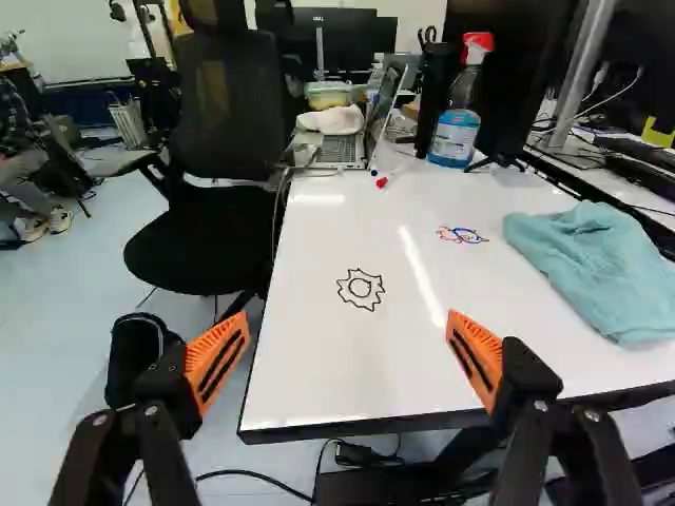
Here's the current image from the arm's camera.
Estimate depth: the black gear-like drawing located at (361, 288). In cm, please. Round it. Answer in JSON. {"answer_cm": 32}
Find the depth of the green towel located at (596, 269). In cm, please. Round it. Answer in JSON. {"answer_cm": 32}
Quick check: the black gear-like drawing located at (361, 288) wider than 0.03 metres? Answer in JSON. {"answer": true}
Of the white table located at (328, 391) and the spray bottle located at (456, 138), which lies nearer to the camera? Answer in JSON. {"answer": "white table"}
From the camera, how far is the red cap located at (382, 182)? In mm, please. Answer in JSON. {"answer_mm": 554}
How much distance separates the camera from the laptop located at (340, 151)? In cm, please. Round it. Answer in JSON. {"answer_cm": 71}
